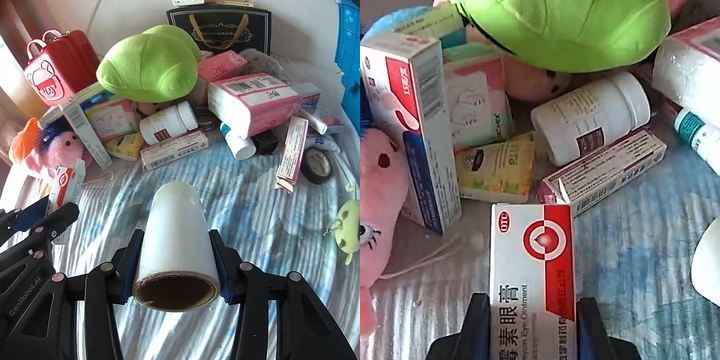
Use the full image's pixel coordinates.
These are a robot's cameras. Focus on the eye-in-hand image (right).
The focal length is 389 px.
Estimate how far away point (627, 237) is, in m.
0.251
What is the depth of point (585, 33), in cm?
20.1
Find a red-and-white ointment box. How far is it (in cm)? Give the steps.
Pixel: (533, 318)
Edges: (491, 319), (573, 319)
Size in pixels = 573 - 491 = 82 px
True size ≈ 2.4 cm
Distance from the camera = focal length × true size / size in pixels = 389 × 2.4 / 82 = 11.4 cm
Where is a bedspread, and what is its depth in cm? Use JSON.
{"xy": [657, 262], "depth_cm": 24.0}
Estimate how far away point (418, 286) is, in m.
0.233
